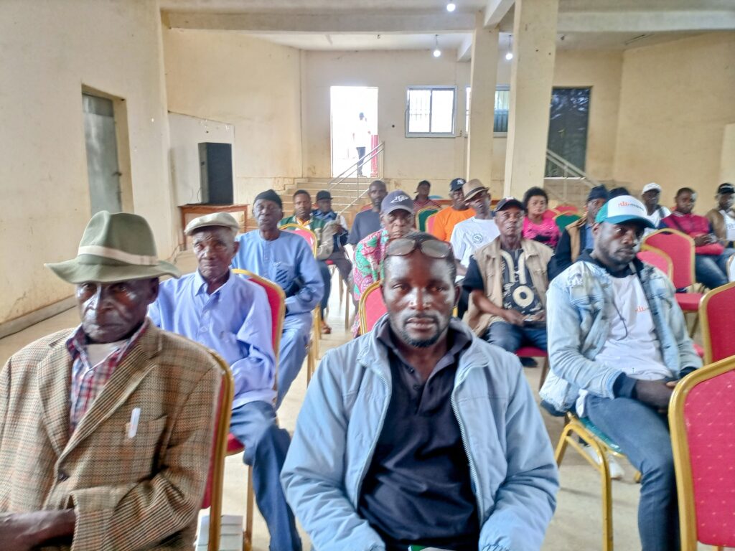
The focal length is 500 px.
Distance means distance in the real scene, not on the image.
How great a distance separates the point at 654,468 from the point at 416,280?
988 mm

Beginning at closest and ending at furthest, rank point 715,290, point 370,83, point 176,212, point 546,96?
point 715,290, point 546,96, point 176,212, point 370,83

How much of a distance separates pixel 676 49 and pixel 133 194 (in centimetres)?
1124

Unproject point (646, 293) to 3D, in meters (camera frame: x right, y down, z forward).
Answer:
(1.11, 0.07, 1.99)

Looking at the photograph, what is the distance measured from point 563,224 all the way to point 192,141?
23.6 ft

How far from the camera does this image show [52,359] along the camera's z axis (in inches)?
46.8

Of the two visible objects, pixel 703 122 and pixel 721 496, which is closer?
pixel 721 496

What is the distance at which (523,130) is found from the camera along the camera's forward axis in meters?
6.16

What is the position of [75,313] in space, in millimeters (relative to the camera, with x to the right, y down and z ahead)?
(-3016, 389, 5164)

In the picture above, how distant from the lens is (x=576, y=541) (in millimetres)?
1924

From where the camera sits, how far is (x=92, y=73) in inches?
227

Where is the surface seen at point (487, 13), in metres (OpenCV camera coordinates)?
(1.98, -4.34, 8.30)

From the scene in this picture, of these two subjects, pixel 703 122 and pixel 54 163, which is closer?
pixel 54 163

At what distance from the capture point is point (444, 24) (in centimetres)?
887

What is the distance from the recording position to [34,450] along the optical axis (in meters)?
1.13

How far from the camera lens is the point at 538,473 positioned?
47.4 inches

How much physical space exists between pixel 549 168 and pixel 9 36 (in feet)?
37.8

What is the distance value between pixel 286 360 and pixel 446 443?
59.8 inches

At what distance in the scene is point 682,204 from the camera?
515 centimetres

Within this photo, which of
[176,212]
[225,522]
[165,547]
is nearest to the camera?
[165,547]

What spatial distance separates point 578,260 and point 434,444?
47.3 inches

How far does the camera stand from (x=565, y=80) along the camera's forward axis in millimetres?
12344

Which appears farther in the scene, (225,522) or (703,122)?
(703,122)
